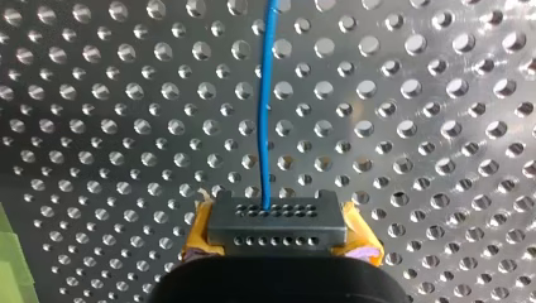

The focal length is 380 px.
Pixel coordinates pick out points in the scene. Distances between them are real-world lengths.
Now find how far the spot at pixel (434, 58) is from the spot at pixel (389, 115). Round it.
3 cm
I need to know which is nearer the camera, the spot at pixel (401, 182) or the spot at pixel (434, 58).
The spot at pixel (434, 58)
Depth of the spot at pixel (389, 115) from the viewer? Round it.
19 cm
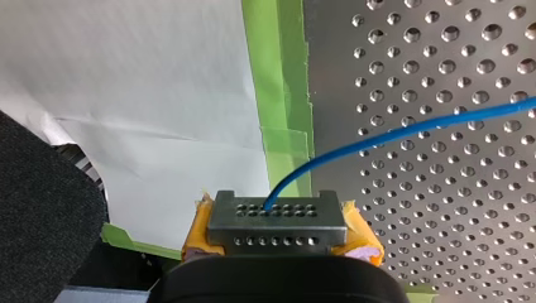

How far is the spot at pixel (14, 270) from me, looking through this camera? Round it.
42 cm
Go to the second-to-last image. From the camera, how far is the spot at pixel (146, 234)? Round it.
25 cm
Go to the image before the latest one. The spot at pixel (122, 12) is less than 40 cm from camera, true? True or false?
True
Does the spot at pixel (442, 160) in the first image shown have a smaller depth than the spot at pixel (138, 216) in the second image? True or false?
True
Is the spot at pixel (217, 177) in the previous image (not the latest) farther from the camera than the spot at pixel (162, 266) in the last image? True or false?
False
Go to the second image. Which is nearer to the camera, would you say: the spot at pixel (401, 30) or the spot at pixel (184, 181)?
The spot at pixel (401, 30)
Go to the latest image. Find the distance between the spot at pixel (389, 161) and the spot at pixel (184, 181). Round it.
22 cm
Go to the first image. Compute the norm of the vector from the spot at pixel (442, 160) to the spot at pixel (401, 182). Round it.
2 cm
